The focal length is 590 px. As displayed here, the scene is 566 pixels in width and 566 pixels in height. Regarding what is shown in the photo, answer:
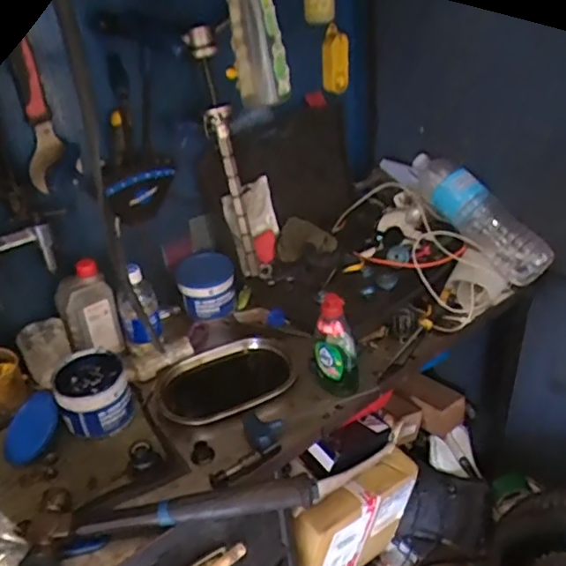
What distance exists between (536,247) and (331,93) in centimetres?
48.4

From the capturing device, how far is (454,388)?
143.1 cm

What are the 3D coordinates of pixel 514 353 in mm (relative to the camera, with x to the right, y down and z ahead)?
(494, 149, 1258)

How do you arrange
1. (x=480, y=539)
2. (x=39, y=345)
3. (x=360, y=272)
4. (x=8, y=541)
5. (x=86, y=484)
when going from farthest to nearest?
(x=480, y=539) > (x=360, y=272) > (x=39, y=345) > (x=86, y=484) > (x=8, y=541)

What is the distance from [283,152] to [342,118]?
146 millimetres

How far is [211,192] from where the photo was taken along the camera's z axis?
1.024m

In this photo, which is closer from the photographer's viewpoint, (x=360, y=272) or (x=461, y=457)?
(x=360, y=272)

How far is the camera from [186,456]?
0.846 m

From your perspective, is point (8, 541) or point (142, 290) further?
point (142, 290)

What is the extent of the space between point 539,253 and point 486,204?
13.1 cm

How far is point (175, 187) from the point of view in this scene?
1052 millimetres

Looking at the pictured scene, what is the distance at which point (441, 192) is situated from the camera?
3.771ft

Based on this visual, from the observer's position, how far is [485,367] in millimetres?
1314

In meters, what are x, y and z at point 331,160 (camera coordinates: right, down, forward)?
(0.100, -0.250, 1.210)

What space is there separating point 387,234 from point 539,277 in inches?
11.37

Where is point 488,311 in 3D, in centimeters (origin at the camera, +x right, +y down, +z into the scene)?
(36.3, 5.1, 104.0)

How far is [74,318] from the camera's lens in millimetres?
921

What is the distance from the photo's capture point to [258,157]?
116.2 centimetres

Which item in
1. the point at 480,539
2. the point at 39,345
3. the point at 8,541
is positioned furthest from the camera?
the point at 480,539

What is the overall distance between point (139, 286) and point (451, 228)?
22.65 inches

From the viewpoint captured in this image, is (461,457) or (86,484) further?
(461,457)

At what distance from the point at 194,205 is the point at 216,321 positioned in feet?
0.703

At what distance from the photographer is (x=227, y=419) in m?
0.870
